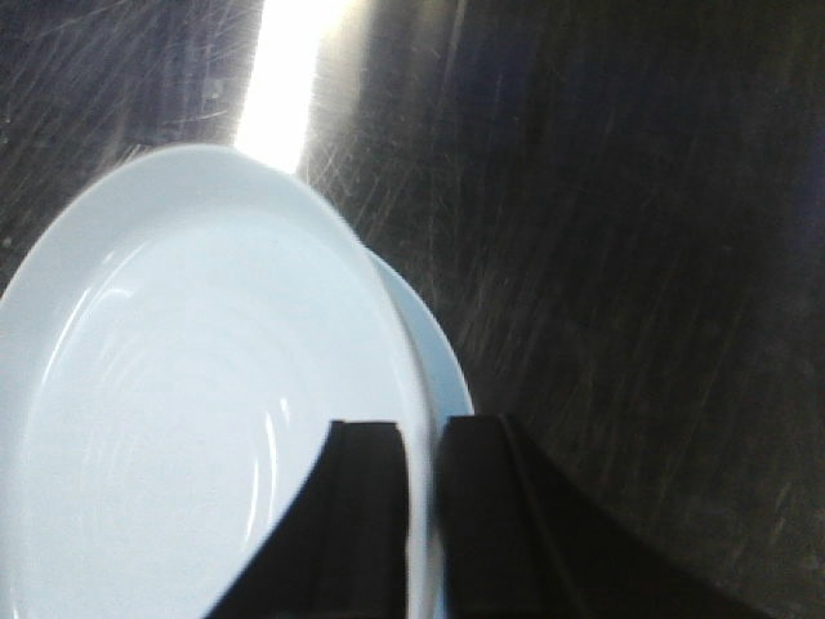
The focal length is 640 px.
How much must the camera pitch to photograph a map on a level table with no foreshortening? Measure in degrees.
21°
